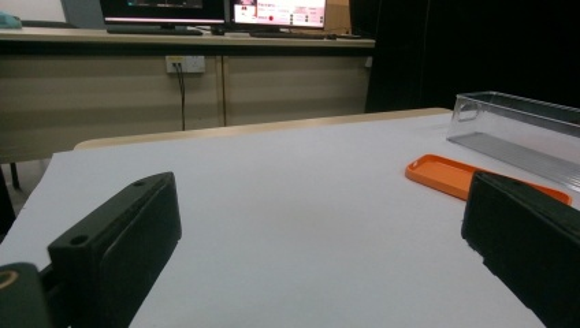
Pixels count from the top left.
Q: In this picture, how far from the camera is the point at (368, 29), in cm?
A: 213.8 centimetres
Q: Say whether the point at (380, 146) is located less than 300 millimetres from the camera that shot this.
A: no
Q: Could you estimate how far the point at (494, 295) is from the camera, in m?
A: 0.203 metres
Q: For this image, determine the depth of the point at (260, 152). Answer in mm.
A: 402 millimetres
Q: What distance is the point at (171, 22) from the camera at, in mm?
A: 1616 millimetres
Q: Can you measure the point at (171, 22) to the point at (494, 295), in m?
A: 1.837 metres
